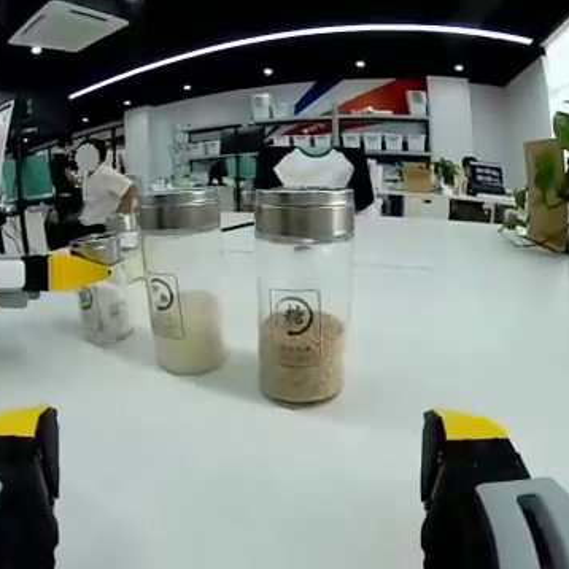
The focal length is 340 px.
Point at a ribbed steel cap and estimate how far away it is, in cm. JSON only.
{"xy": [291, 215], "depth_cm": 15.6}
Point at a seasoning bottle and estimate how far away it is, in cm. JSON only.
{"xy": [107, 320], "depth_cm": 25.9}
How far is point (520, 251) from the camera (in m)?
0.509
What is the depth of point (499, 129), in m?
3.688
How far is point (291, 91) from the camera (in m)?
4.968
